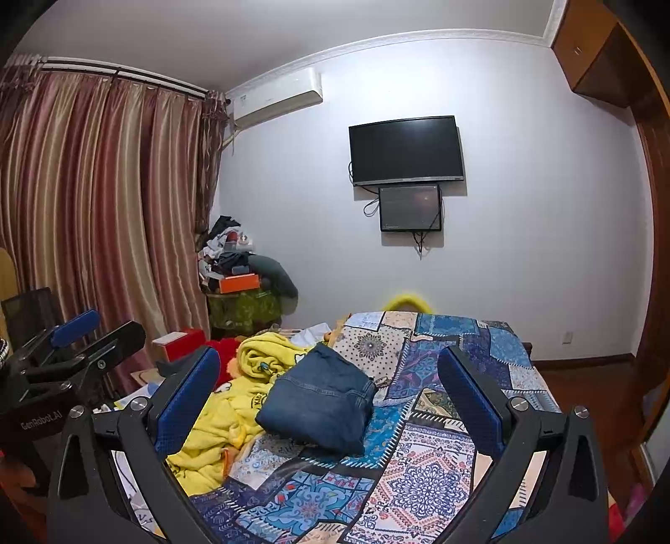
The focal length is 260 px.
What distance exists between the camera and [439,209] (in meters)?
1.397

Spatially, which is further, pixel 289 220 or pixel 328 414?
pixel 289 220

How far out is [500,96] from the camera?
1.091 m

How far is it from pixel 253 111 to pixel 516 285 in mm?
2316

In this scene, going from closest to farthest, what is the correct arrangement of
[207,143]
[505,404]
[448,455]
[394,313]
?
[505,404] → [448,455] → [394,313] → [207,143]

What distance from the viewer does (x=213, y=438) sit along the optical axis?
0.476 meters

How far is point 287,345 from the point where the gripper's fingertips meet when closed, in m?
0.727

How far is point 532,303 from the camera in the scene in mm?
1279

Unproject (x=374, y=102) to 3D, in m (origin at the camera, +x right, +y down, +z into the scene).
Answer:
(0.333, -1.211, 1.477)

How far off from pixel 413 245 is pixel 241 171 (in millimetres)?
1544

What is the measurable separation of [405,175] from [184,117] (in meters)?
1.843

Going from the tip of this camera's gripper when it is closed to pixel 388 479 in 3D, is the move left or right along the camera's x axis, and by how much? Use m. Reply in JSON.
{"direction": "right", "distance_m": 0.107}

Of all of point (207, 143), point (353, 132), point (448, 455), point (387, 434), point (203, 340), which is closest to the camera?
point (448, 455)

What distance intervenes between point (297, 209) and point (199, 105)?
1.390 metres

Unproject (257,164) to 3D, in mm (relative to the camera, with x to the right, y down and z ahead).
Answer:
(-576, -940, 1955)

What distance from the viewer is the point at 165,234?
5.127 ft

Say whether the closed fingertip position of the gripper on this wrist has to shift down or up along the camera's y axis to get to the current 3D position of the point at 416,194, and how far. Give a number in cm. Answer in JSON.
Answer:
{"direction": "up", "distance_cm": 53.6}

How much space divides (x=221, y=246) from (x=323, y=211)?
2.772 feet

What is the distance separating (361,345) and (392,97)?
160.4 cm

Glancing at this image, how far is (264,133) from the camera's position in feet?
6.160

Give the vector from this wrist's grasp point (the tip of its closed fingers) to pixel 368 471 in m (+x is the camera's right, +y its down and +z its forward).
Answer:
(0.074, 0.309, 0.232)

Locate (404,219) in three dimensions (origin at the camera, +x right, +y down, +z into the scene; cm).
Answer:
(47.5, -34.9, 150.0)

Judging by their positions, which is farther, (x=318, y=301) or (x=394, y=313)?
(x=318, y=301)

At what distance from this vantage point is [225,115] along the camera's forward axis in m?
1.913

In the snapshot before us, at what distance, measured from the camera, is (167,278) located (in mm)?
1560

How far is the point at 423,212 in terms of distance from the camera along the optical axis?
4.729 ft

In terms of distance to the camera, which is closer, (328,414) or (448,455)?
(448,455)
